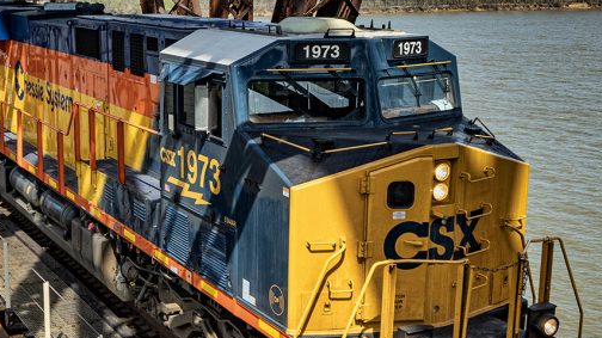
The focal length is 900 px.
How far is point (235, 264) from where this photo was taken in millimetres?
9516

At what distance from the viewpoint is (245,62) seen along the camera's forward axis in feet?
30.8

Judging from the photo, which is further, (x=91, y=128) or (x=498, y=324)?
(x=91, y=128)

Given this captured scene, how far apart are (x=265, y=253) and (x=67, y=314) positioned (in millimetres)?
5188

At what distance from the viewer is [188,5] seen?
43.7 feet

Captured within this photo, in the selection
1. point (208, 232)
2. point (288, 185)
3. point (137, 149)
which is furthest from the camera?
point (137, 149)

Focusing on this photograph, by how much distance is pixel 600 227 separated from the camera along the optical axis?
23.1m

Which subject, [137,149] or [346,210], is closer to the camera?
[346,210]

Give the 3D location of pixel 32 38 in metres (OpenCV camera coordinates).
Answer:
(-5.06, -2.48, 16.69)

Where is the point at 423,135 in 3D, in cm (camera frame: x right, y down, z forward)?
(121, -33, 940)

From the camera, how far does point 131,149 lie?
40.3ft

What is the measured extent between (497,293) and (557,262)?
1168cm

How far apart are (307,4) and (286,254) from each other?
121 inches

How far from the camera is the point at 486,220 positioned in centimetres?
940

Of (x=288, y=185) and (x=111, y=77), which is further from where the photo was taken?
(x=111, y=77)

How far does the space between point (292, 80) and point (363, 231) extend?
1.91 meters

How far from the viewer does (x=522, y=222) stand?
9.74 meters

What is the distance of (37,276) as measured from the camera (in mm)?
14516

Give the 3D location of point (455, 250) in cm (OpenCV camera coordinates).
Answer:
(150, 81, 916)

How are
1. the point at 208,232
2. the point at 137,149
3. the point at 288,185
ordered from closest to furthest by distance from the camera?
the point at 288,185
the point at 208,232
the point at 137,149

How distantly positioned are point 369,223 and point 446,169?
94cm

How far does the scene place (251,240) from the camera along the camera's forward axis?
30.3 ft

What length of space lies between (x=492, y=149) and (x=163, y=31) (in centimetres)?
454
